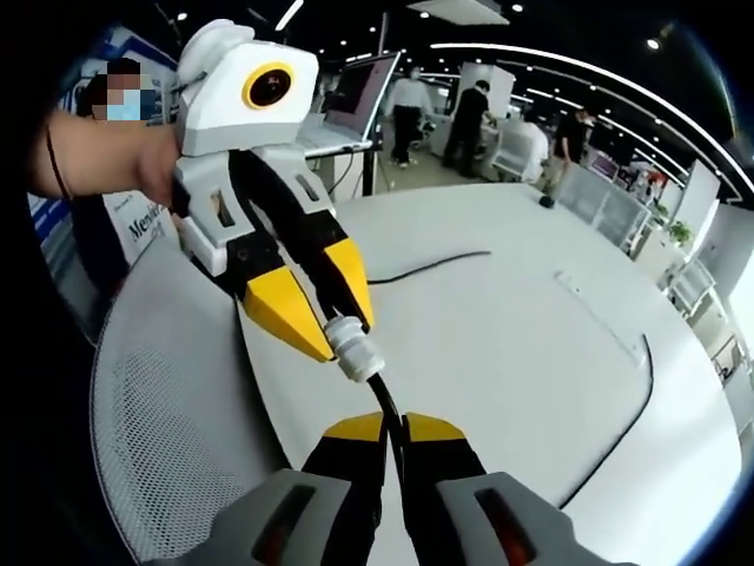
Prompt: Determine the length of the gland at pixel (354, 349).
Response: Approximately 3 centimeters

Prompt: Not the length, the width: how wide is the gland at pixel (354, 349)?
Response: Approximately 2 centimeters

Prompt: Camera-to-gland at pixel (354, 349) range?
Response: Approximately 11 centimeters

